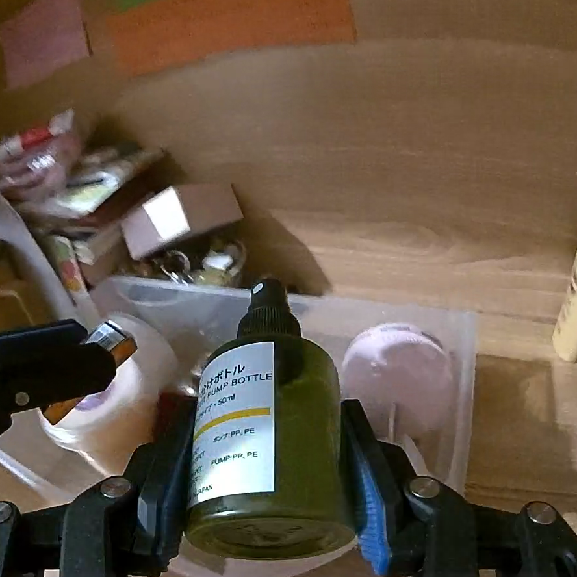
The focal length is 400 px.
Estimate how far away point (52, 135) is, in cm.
29.2
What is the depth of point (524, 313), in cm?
27.7
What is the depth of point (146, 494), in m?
0.074
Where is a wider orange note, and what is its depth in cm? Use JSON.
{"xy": [292, 2], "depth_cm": 21.1}
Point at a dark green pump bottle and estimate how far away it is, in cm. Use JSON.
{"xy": [266, 489], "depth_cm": 7.5}
